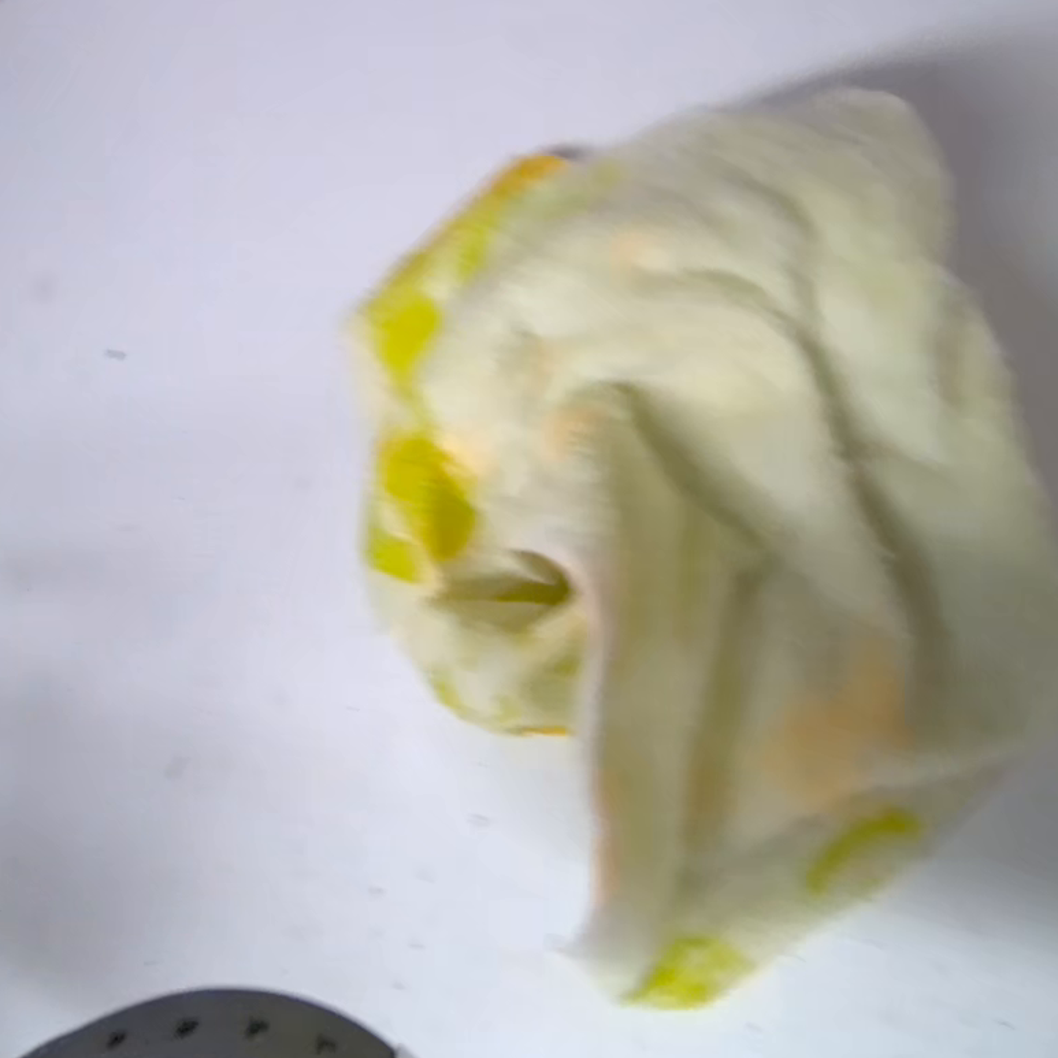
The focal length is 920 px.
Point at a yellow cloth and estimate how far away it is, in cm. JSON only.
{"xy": [716, 553], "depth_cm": 17.1}
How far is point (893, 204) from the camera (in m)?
0.153
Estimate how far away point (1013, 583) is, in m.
0.154
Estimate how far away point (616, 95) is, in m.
0.265
